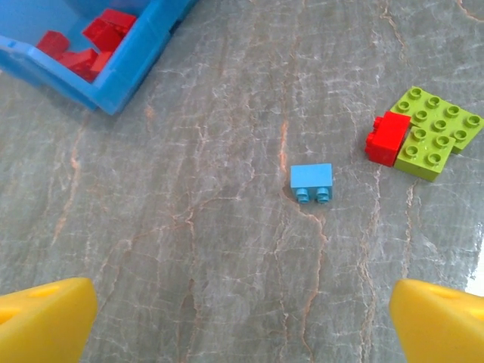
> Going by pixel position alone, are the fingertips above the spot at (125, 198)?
No.
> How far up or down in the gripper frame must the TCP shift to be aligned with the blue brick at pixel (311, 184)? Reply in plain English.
The up/down offset of the blue brick at pixel (311, 184) from the tool axis, in the gripper's own frame, is 3.1 centimetres down.
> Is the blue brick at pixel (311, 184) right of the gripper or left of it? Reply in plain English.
Horizontally, the blue brick at pixel (311, 184) is offset from the gripper to the right.
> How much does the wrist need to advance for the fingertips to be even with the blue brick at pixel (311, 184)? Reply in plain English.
Projected onto the approach axis, the distance from the fingertips to the blue brick at pixel (311, 184) comes to 14.0 centimetres.
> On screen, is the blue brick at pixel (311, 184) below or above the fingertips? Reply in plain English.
The blue brick at pixel (311, 184) appears above the fingertips in the image.
